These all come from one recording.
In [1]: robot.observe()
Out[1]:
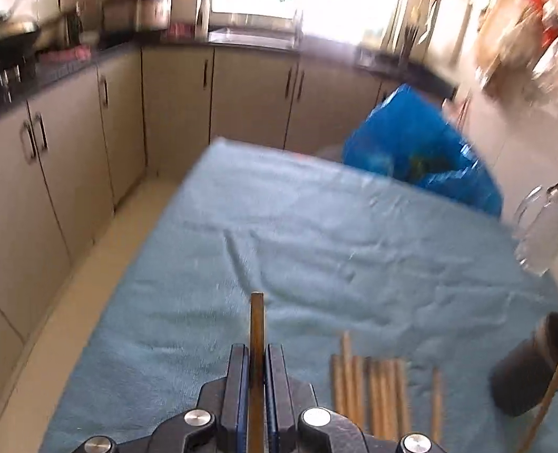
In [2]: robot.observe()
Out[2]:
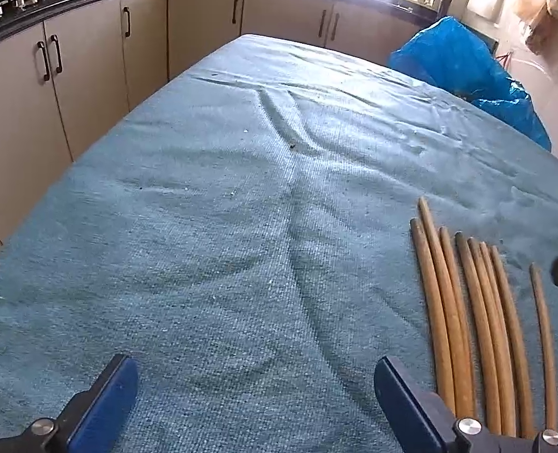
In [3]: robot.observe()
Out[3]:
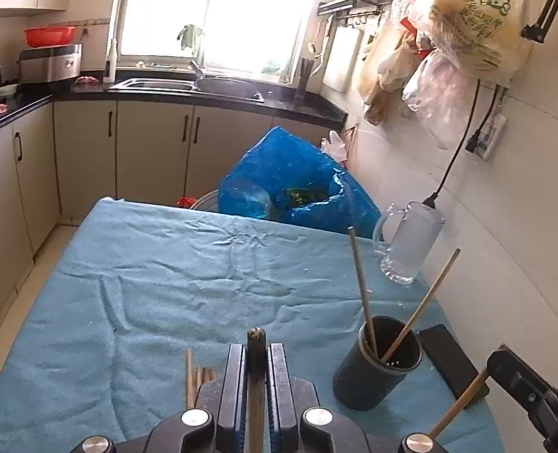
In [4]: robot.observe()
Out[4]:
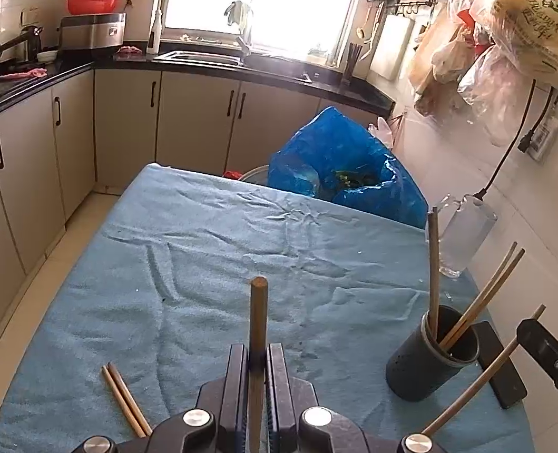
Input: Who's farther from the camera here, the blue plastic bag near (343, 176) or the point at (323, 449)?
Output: The blue plastic bag near (343, 176).
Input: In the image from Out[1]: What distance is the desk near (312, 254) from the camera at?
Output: 38.6 cm.
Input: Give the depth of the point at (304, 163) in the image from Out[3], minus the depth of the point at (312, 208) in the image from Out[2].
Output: 73.9 cm.
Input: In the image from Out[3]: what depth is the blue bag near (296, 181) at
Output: 95.2 cm.
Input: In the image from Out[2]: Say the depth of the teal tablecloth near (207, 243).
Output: 15.5 cm.
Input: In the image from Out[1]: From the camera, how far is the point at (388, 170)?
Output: 78.7 cm.
